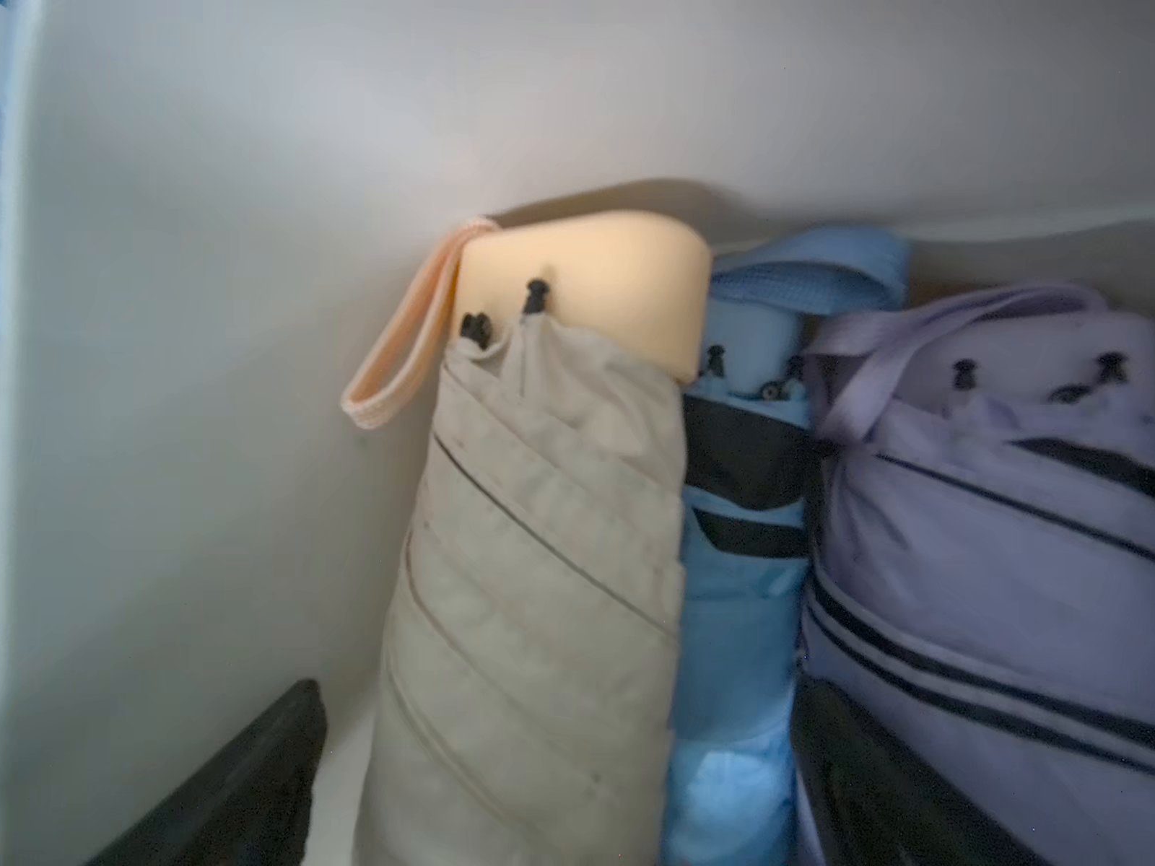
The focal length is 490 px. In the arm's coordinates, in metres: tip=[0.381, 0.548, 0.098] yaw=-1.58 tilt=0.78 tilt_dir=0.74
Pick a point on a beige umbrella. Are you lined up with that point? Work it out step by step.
Beige umbrella: pixel (530, 562)
Spot straight below the gripper: (563, 704)
Gap right in the image ≈ 0.010 m (measured parallel to the ground, though from here the point appears left of the landing spot)
Gap up in the image ≈ 0.029 m
Image right, in the arm's axes = (cos(yaw), sin(yaw)) = (cos(-1.58), sin(-1.58)) = (-0.009, -1.000)
Image up, in the arm's axes = (-sin(yaw), cos(yaw)) = (1.000, -0.009)
Move = gap right * image right + gap up * image up = 0.010 * (-0.009, -1.000) + 0.029 * (1.000, -0.009) = (0.029, -0.010) m
New position = tip + move = (0.381, 0.548) + (0.029, -0.010) = (0.410, 0.538) m
Distance to move = sqrt(0.029^2 + (-0.010)^2) = 0.031 m
Lined up (within 0.02 m)? 0.031 >= 0.02, so no
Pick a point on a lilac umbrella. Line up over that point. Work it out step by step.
Lilac umbrella: pixel (1005, 526)
Spot straight below the gripper: (563, 704)
Gap right in the image ≈ 0.071 m
Gap up in the image ≈ 0.034 m
Image right, in the arm's axes = (cos(yaw), sin(yaw)) = (cos(-1.58), sin(-1.58)) = (-0.009, -1.000)
Image up, in the arm's axes = (-sin(yaw), cos(yaw)) = (1.000, -0.009)
Move = gap right * image right + gap up * image up = 0.071 * (-0.009, -1.000) + 0.034 * (1.000, -0.009) = (0.033, -0.071) m
New position = tip + move = (0.381, 0.548) + (0.033, -0.071) = (0.414, 0.477) m
Distance to move = sqrt(0.033^2 + (-0.071)^2) = 0.078 m
Already lined up (within 0.02 m)? 0.078 >= 0.02, so no
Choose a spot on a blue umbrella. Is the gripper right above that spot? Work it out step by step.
Blue umbrella: pixel (743, 602)
Spot straight below the gripper: (563, 704)
Gap right in the image ≈ 0.028 m
Gap up in the image ≈ 0.017 m
Image right, in the arm's axes = (cos(yaw), sin(yaw)) = (cos(-1.58), sin(-1.58)) = (-0.009, -1.000)
Image up, in the arm's axes = (-sin(yaw), cos(yaw)) = (1.000, -0.009)
Move = gap right * image right + gap up * image up = 0.028 * (-0.009, -1.000) + 0.017 * (1.000, -0.009) = (0.017, -0.028) m
New position = tip + move = (0.381, 0.548) + (0.017, -0.028) = (0.398, 0.520) m
Distance to move = sqrt(0.017^2 + (-0.028)^2) = 0.033 m
Lined up (within 0.02 m)? 0.033 >= 0.02, so no
